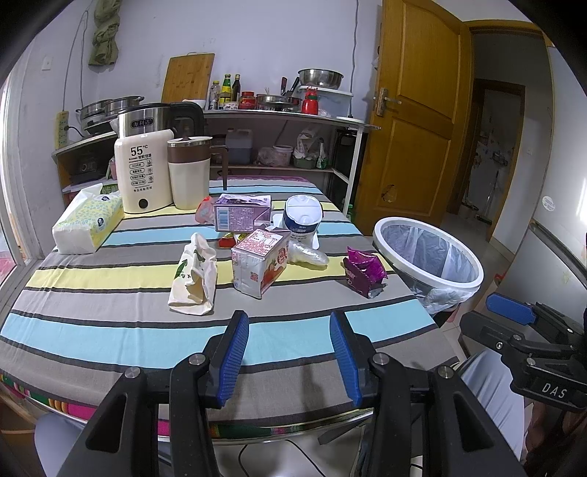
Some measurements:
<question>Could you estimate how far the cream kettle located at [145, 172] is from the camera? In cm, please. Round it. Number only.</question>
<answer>34</answer>
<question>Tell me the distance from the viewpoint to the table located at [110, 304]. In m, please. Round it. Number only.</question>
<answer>0.19</answer>
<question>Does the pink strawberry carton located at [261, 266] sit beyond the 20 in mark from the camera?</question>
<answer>no</answer>
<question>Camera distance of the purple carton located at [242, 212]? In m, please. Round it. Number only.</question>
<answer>0.27</answer>
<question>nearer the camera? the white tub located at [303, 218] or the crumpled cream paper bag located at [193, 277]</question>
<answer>crumpled cream paper bag</answer>
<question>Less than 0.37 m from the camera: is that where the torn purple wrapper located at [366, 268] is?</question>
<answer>yes</answer>
